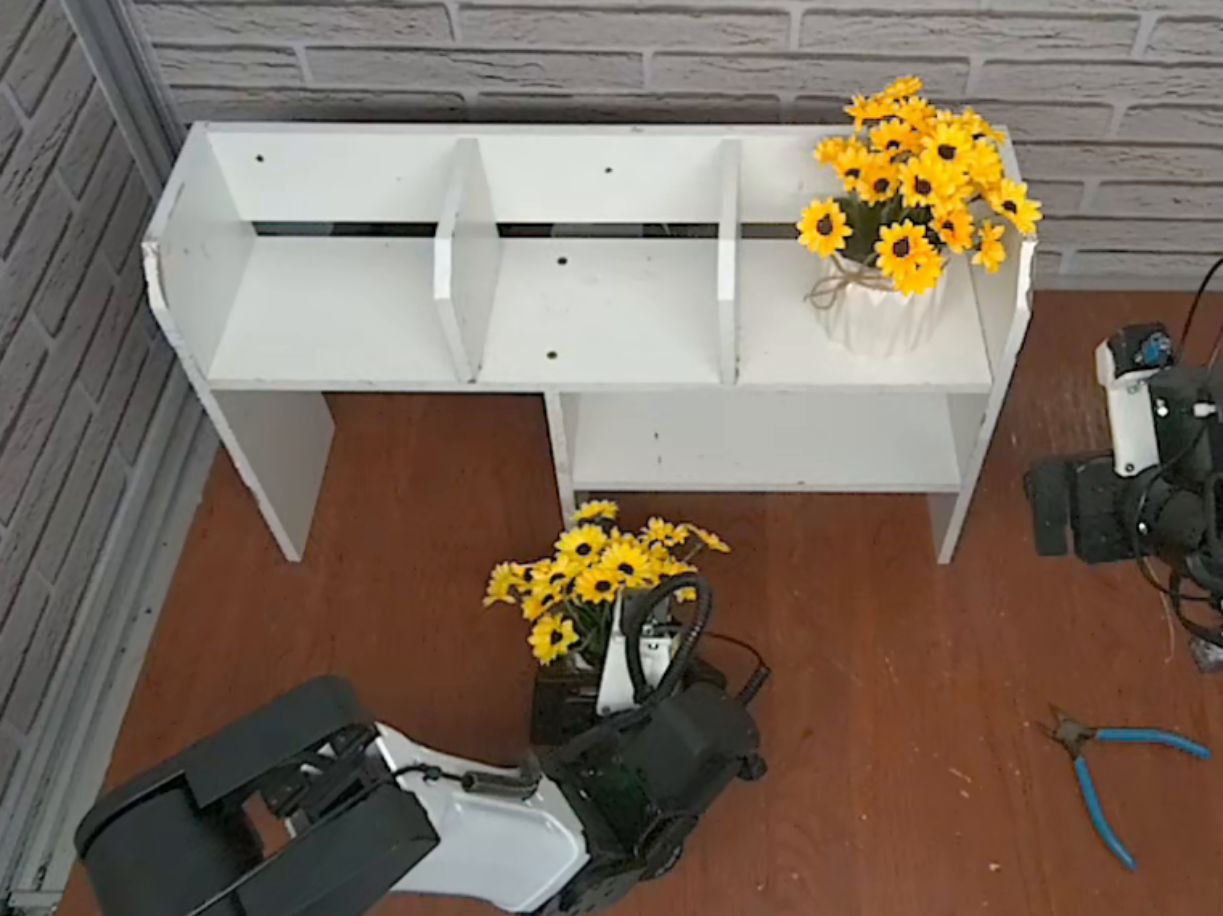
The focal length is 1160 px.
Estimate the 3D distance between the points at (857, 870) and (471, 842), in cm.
40.5
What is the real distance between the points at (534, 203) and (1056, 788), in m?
0.60
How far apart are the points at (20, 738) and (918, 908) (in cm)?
72.1
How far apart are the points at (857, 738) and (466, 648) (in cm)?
33.1
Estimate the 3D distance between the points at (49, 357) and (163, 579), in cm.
21.2
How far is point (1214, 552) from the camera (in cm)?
60.5
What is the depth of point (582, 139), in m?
0.83
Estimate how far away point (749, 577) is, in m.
1.01
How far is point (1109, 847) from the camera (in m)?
0.87
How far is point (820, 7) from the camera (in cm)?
103.8
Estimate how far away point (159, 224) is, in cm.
76.3
